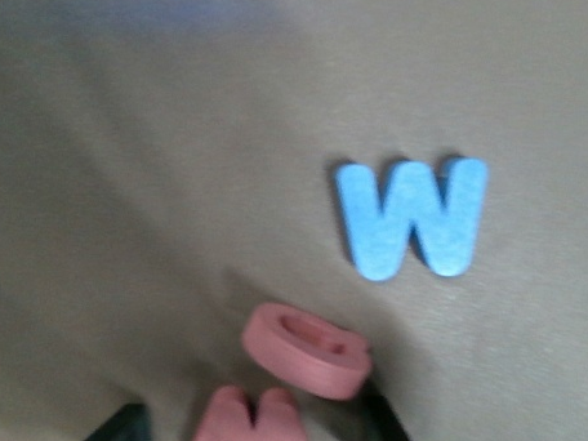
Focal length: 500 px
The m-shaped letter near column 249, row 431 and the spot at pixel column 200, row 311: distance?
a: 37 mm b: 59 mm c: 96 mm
a: 37 mm
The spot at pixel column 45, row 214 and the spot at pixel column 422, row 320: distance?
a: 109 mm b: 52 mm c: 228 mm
a: 109 mm
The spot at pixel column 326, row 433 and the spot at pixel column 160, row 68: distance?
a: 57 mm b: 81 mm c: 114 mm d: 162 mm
c: 114 mm
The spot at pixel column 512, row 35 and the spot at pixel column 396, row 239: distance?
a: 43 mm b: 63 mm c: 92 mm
b: 63 mm
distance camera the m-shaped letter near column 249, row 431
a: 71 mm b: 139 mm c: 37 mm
b: 139 mm
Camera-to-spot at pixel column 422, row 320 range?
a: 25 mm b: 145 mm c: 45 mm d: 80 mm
b: 145 mm
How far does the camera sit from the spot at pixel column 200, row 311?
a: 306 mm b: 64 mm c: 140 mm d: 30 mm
c: 140 mm
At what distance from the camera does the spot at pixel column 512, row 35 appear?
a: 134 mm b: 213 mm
a: 134 mm
